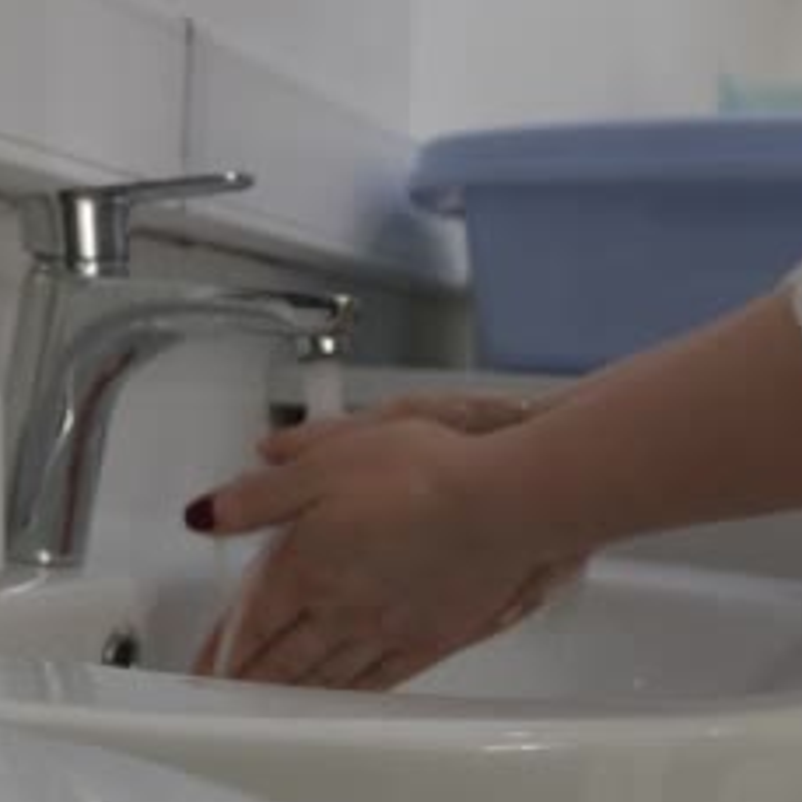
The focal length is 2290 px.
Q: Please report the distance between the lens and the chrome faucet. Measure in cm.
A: 83.5 cm
